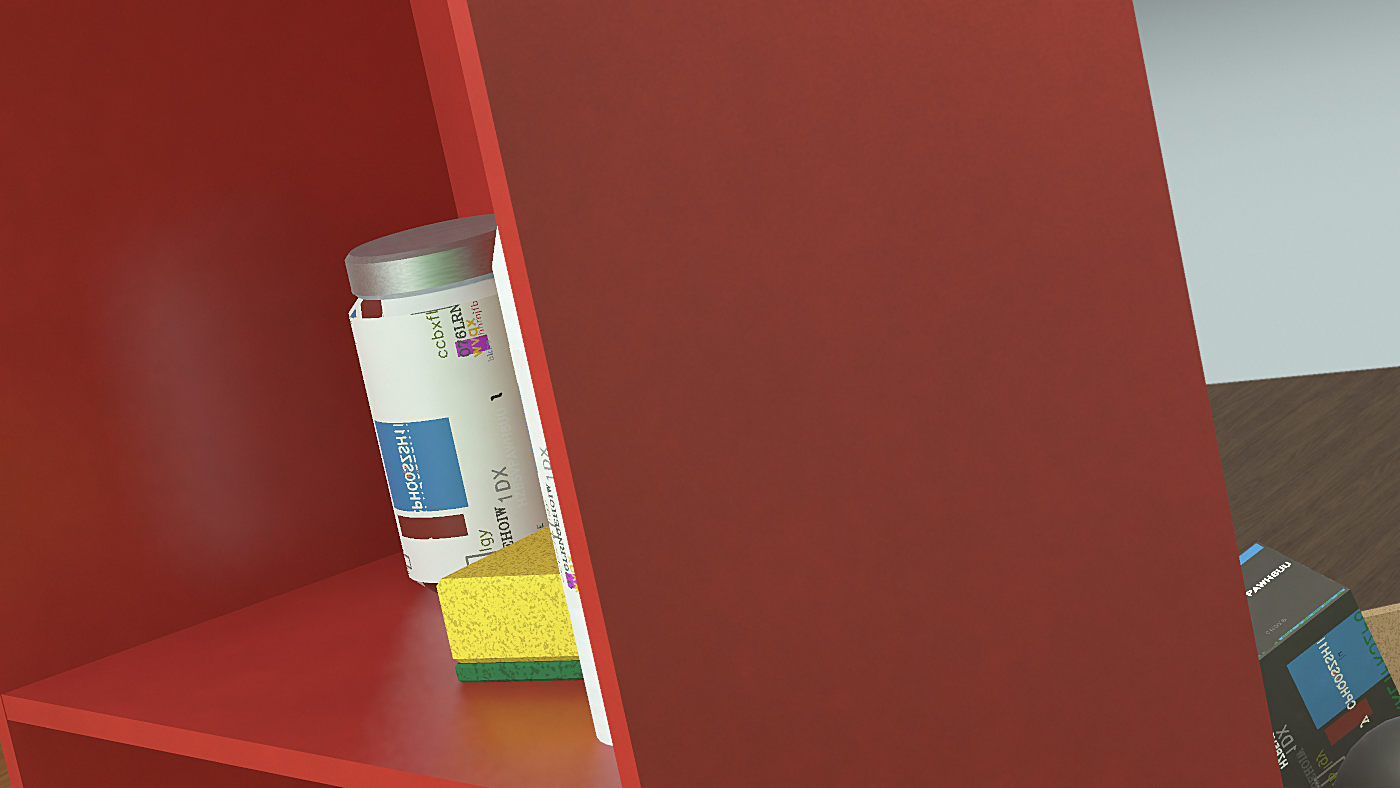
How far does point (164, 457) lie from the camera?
4.623ft

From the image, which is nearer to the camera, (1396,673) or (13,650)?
(13,650)

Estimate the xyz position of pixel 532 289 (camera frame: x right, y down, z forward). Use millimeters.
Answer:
(-43, -27, 1042)

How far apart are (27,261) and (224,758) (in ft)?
0.703

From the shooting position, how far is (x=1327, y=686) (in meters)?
1.624

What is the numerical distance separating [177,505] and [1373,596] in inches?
150.82

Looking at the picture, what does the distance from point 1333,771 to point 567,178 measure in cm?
68.9

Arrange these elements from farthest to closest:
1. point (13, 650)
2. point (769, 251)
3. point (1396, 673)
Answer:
1. point (1396, 673)
2. point (13, 650)
3. point (769, 251)

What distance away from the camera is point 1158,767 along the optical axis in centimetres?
117.2

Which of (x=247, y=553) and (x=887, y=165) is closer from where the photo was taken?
(x=887, y=165)

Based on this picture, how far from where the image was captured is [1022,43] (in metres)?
1.135

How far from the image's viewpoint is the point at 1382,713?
5.384ft

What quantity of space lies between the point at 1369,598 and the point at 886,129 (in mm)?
4075

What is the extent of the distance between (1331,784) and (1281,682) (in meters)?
0.055

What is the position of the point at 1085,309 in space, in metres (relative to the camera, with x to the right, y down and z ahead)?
(0.109, -0.024, 1.151)

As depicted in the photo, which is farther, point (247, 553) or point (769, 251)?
point (247, 553)

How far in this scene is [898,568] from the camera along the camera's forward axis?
111.4cm

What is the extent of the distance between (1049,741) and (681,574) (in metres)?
0.138

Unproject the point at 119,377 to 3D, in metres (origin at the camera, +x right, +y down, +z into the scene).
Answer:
(-0.199, -0.006, 1.398)

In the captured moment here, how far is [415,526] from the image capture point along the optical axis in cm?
137.4

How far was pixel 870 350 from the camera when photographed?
3.631 ft

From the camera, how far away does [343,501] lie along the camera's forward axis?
1.452m

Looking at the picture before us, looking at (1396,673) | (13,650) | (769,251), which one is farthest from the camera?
(1396,673)
